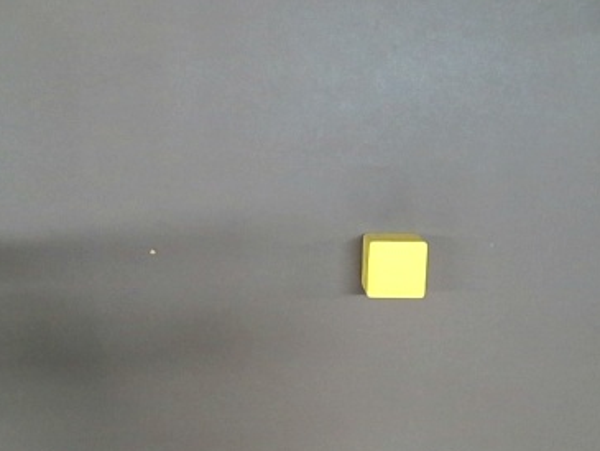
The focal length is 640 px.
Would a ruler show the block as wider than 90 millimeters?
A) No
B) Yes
A
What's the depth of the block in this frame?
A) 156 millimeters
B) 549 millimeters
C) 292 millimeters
B
